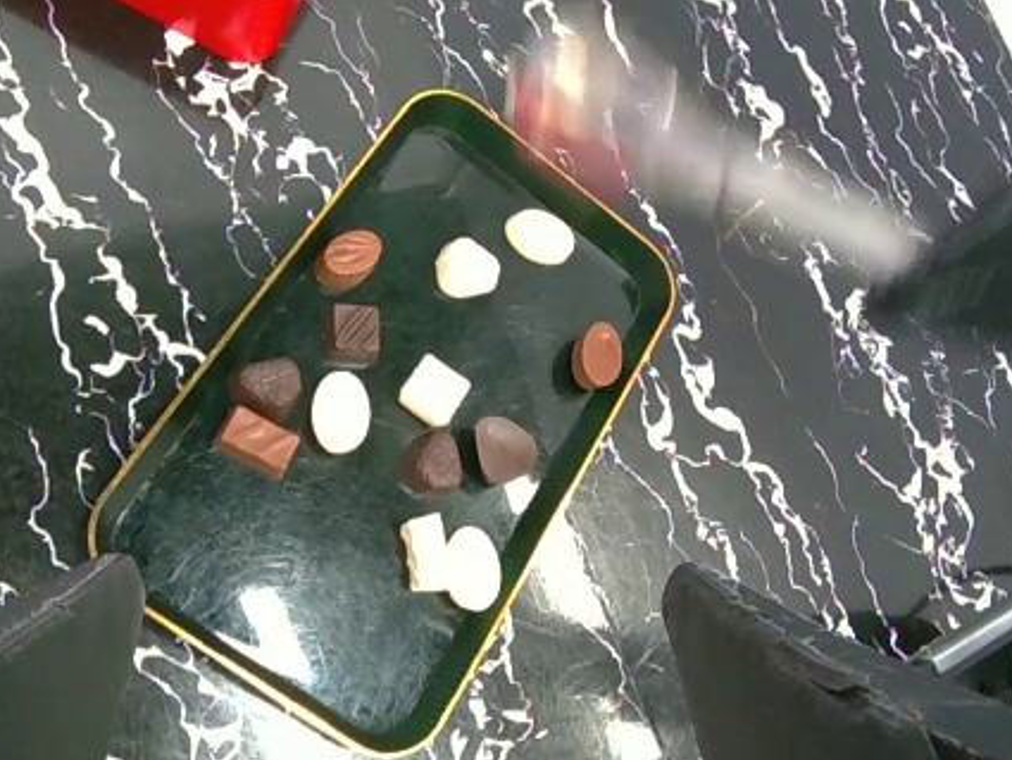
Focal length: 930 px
(1) From this photo, how wide is the black gold-rimmed tray near (277, 575)?
A: 10.8 in B: 7.2 in C: 24.6 in D: 16.3 in
Solution: B
(2) Width of the chocolate near (503, 449) greater than 2 in?
A: No B: Yes
Solution: A
(3) Could you estimate how far the chocolate near (503, 449) is from the camera?
A: 28.9 in B: 46.2 in C: 18.1 in
Solution: C
(4) Give me the depth of the black gold-rimmed tray near (277, 575).
A: 8.6 in B: 16.9 in C: 4.4 in
Solution: B
